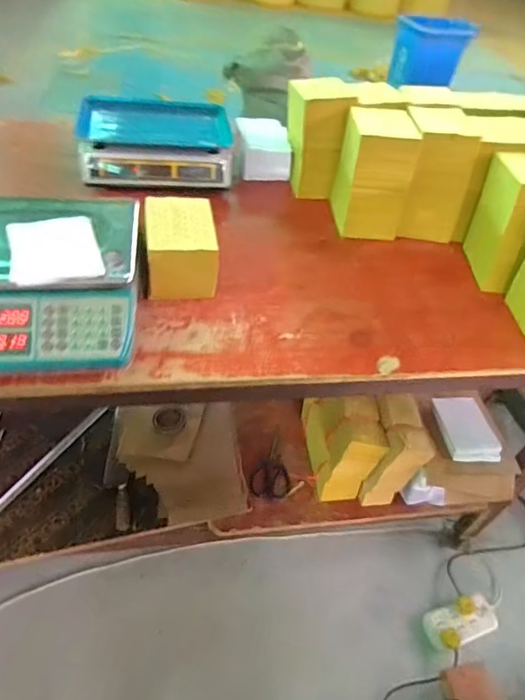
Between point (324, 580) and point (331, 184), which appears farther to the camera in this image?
point (324, 580)

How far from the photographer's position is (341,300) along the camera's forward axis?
83.2 cm

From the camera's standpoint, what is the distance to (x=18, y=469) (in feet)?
3.66

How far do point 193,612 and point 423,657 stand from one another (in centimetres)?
60.7

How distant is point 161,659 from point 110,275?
1.01 metres

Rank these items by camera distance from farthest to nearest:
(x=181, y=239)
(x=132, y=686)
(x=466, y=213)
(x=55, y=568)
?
(x=55, y=568), (x=132, y=686), (x=466, y=213), (x=181, y=239)

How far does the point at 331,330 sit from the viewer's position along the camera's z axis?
777 millimetres

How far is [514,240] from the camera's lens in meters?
0.83

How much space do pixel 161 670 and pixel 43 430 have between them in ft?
2.18

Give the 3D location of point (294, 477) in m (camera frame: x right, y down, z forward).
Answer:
(0.080, 0.316, 1.157)

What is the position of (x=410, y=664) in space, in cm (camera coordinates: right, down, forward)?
(37.9, 80.5, 119.4)

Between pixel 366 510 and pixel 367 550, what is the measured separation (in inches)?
11.20

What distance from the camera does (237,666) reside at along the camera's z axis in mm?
1169

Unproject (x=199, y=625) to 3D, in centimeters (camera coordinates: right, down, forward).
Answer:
(-16.3, 71.5, 121.4)

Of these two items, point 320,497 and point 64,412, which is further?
point 64,412

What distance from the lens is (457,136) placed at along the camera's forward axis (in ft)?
2.88

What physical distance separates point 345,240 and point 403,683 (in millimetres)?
1088

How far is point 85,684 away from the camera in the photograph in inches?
43.50

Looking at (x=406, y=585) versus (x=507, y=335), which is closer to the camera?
(x=507, y=335)

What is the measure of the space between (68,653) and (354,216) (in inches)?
48.15

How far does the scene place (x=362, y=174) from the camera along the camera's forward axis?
2.949 ft

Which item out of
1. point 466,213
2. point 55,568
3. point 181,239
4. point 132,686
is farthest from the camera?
point 55,568

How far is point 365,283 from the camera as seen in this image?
87.0 centimetres
